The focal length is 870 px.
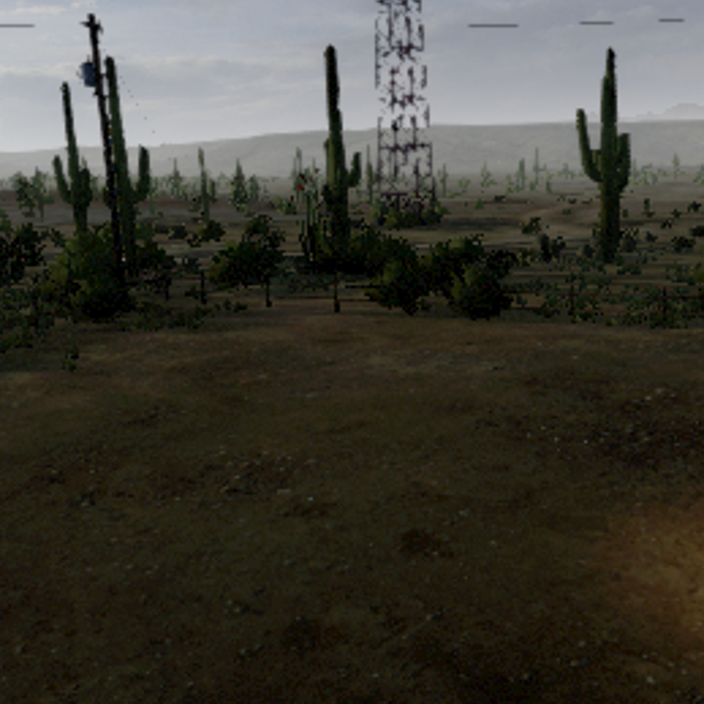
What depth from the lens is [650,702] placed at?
19.7 ft

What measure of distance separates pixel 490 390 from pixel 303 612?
7.83m

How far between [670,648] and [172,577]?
4.67 meters

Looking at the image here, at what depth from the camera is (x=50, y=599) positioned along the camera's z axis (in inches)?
333

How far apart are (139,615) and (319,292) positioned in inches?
952

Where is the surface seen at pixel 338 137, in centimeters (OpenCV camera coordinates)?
(-44, -906, 3688)

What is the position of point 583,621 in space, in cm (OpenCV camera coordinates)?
(194, 224, 711)

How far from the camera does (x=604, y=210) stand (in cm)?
3881

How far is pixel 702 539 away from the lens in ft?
27.8

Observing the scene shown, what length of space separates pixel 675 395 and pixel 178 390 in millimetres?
9006

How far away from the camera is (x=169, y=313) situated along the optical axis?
27.0 m

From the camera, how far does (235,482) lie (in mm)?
11315

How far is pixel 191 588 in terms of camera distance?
8.41m

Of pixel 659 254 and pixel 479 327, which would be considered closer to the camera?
pixel 479 327

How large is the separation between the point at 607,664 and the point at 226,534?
14.9 feet

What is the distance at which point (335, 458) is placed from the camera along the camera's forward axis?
11.8m

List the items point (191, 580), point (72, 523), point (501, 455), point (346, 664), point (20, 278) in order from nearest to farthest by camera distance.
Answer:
point (346, 664) → point (191, 580) → point (72, 523) → point (501, 455) → point (20, 278)

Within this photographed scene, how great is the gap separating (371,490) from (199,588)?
9.03 ft

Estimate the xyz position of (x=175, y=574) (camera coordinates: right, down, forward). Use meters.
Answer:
(-1.68, 2.17, 8.71)

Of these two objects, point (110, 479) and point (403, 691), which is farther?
point (110, 479)

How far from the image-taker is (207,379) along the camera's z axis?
57.9 ft

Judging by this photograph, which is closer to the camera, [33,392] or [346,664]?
[346,664]

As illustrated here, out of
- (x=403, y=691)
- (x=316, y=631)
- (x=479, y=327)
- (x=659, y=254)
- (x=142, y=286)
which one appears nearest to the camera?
(x=403, y=691)
